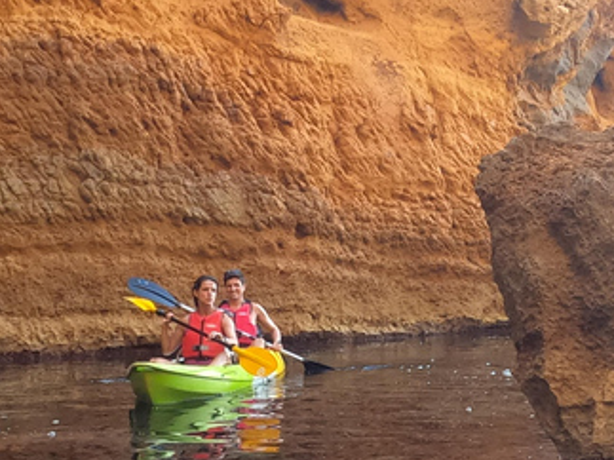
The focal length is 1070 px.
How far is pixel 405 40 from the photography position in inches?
636

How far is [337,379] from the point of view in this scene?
9.29m

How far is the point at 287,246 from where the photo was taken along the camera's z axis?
13.3 meters

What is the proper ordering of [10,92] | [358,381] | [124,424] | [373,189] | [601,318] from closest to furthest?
1. [601,318]
2. [124,424]
3. [358,381]
4. [10,92]
5. [373,189]

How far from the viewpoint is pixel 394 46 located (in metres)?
16.0

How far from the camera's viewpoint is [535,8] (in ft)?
54.0

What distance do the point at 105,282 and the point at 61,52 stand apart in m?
2.60

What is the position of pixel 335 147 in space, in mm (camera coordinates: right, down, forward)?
(386, -1115, 14440)

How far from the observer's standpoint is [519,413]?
6.72 meters

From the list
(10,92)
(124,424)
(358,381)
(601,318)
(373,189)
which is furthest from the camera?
(373,189)

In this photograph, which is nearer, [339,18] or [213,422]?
[213,422]

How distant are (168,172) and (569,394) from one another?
8493 mm

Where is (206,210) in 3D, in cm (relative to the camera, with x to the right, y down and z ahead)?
(-118, -24, 1261)

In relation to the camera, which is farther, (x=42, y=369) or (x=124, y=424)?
(x=42, y=369)

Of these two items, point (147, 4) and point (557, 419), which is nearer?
point (557, 419)

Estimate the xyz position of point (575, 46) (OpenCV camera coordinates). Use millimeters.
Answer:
(4620, -3162, 18368)

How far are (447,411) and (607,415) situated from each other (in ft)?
8.46

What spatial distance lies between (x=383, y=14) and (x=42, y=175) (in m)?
6.63

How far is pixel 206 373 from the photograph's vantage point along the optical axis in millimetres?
8104

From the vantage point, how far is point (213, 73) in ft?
43.4

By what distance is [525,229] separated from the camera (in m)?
4.75

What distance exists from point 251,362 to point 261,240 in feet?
13.1

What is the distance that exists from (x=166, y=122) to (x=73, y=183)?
4.60 ft
